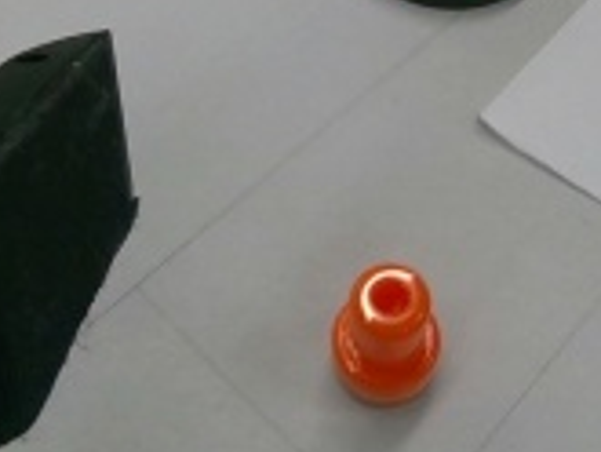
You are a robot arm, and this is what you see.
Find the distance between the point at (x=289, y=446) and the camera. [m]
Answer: 0.191 m.
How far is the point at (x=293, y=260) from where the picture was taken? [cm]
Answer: 21.4 cm.
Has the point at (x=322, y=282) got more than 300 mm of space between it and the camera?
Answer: No.
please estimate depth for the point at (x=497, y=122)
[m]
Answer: 0.233 m.
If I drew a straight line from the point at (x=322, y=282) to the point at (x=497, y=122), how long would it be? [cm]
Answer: 7.4 cm.
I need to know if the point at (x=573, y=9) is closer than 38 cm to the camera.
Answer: Yes.
